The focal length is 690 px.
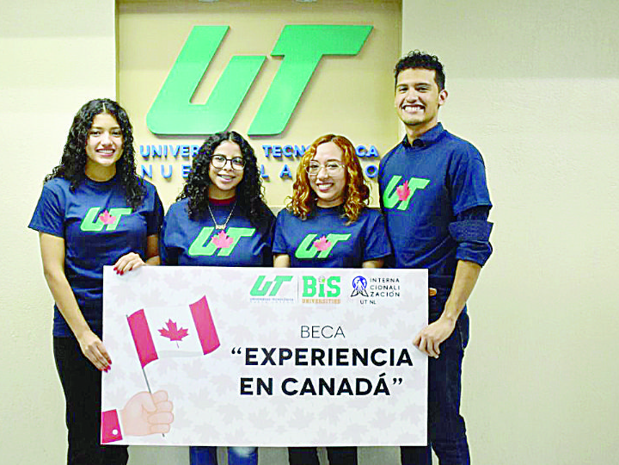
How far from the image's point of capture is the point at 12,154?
2685 millimetres

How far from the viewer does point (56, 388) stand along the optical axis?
271 centimetres

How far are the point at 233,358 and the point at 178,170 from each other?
95 centimetres

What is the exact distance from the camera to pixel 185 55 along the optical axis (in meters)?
2.75

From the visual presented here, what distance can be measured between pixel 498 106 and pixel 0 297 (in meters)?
2.12

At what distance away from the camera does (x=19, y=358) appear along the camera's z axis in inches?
107

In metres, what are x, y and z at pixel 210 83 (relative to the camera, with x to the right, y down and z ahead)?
(-0.40, -0.61, 2.77)

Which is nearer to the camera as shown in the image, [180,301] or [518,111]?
[180,301]

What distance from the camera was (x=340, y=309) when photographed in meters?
2.13

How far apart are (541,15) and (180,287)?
177 centimetres

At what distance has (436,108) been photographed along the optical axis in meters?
2.18

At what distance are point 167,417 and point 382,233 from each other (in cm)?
89

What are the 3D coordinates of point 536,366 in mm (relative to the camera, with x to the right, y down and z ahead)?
(905, 533, 2788)

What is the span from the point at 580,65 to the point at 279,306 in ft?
5.17

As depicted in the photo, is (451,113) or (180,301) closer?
(180,301)

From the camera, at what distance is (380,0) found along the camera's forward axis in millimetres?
2794

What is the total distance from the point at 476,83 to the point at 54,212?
1660 millimetres

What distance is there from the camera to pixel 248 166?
2260 millimetres

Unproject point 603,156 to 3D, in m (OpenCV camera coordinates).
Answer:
(1.15, -0.30, 2.76)

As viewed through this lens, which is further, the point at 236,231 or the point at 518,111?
the point at 518,111

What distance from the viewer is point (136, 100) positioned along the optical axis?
2.78 m
